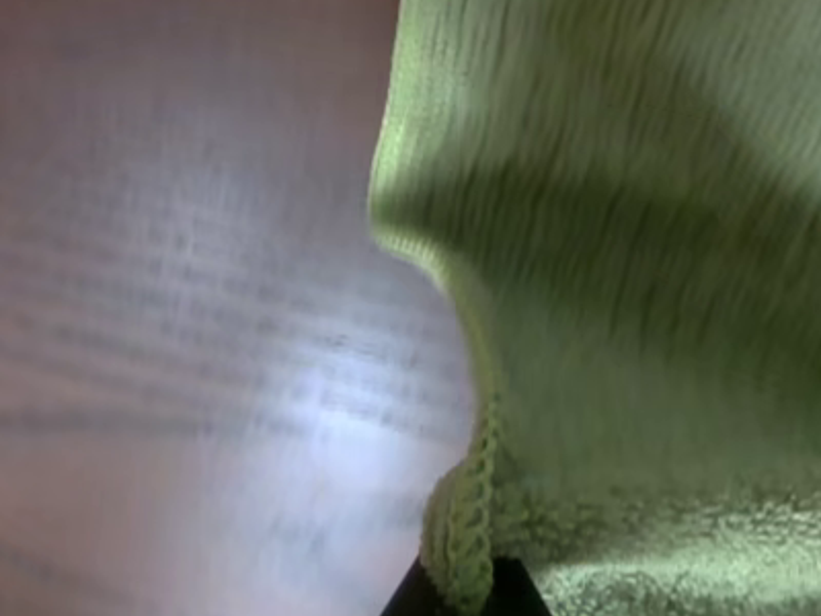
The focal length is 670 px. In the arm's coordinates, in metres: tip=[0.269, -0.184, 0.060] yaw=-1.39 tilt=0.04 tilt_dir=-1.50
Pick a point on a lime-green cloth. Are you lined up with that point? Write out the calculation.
Lime-green cloth: at (746, 181)
Spot straight below the gripper: (444, 351)
Gap right in the picture ≈ 0.058 m
Gap up in the picture ≈ 0.043 m
Picture right, in the arm's axes = (cos(yaw), sin(yaw)) = (cos(-1.39), sin(-1.39)) = (0.180, -0.984)
Picture up, in the arm's axes = (-sin(yaw), cos(yaw)) = (0.984, 0.180)
Move = gap right × picture right + gap up × picture up = 0.058 × (0.180, -0.984) + 0.043 × (0.984, 0.180) = (0.053, -0.049) m
Goal = tip + move = (0.269, -0.184) + (0.053, -0.049) = (0.322, -0.233) m
Distance to move = √(0.053² + (-0.049)²) = 0.072 m
Lined up (within 0.02 m)? 0.072 ≥ 0.02, so no
